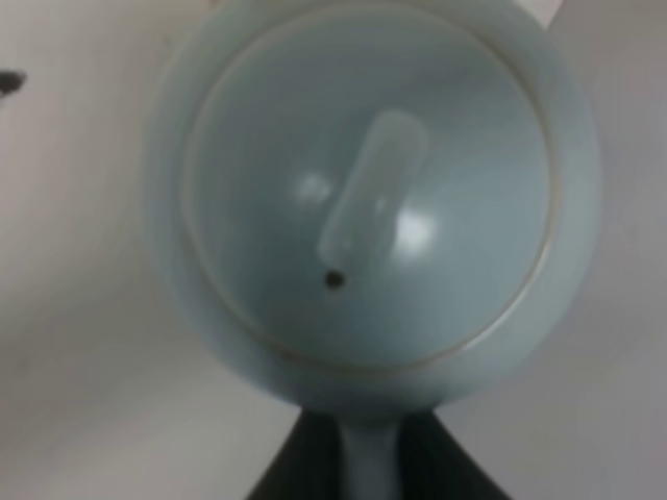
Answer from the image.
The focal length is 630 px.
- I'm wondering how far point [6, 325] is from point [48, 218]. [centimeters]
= 3.8
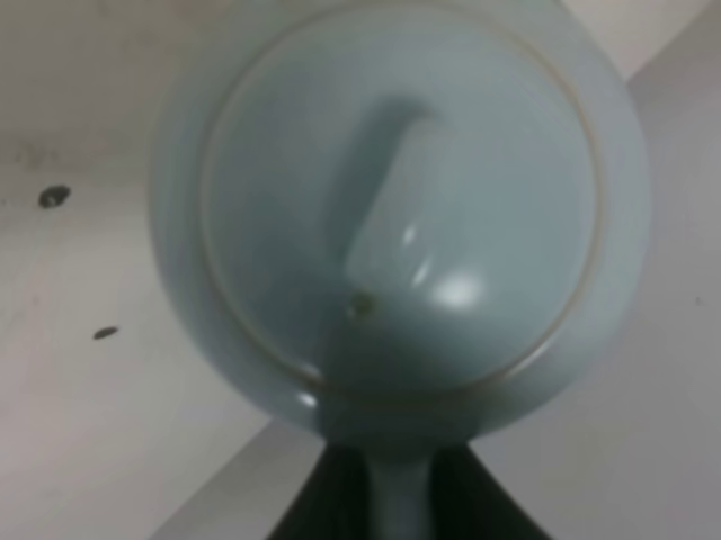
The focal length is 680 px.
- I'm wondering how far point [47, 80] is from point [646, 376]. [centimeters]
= 34.8
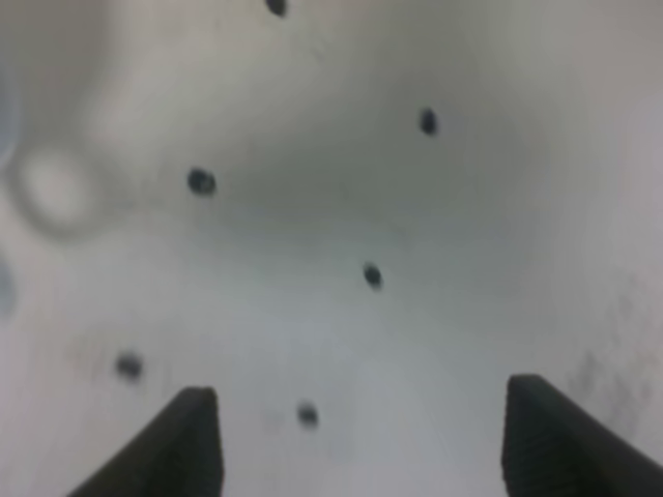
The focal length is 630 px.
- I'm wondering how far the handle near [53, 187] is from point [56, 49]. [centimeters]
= 4.5
